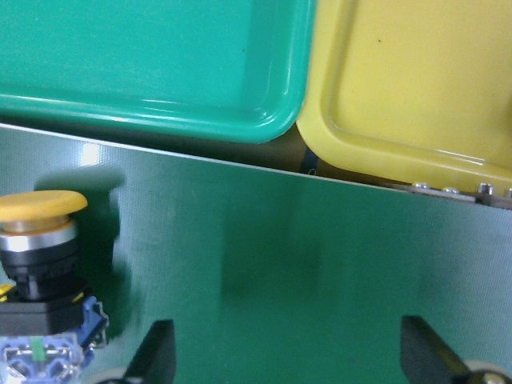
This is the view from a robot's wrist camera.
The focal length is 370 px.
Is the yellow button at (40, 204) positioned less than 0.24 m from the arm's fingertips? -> Yes.
